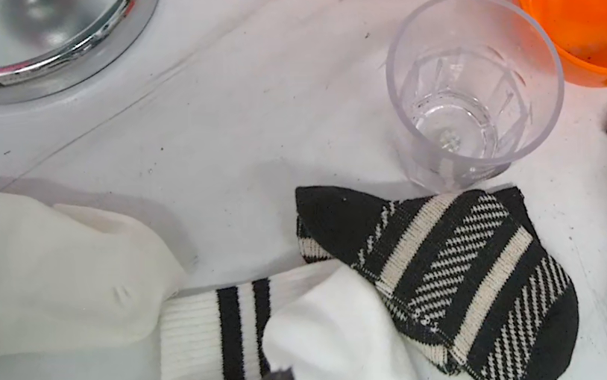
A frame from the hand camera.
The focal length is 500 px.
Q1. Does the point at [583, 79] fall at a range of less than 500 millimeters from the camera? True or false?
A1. True.

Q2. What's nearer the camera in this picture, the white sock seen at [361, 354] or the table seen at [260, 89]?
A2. white sock

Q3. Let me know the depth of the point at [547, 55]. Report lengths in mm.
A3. 213

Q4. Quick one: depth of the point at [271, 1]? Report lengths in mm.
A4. 326

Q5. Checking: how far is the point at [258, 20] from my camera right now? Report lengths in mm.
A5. 323

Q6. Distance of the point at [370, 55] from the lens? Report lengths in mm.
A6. 311

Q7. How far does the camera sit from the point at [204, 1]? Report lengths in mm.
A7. 328

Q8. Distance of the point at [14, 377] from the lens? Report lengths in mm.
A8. 290

